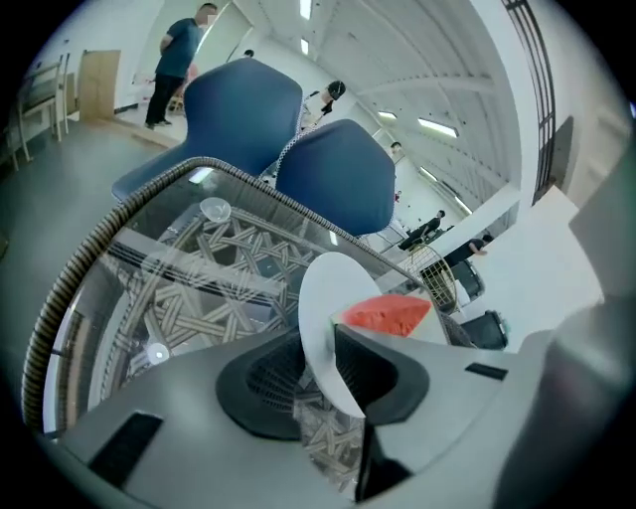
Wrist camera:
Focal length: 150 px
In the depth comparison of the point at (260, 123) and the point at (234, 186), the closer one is the point at (234, 186).
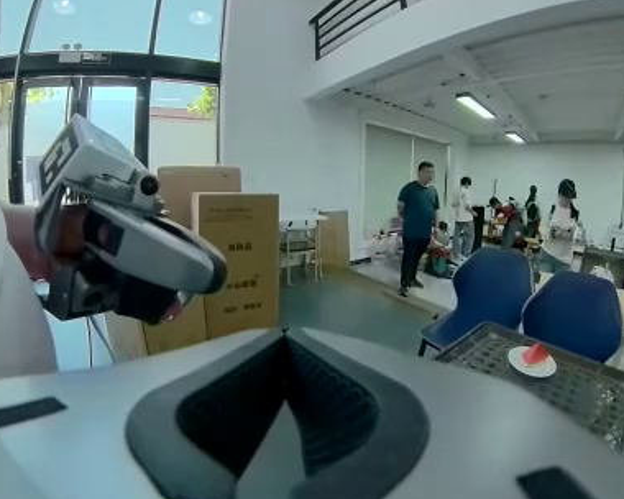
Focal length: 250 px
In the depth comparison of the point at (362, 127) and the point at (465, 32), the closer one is the point at (465, 32).
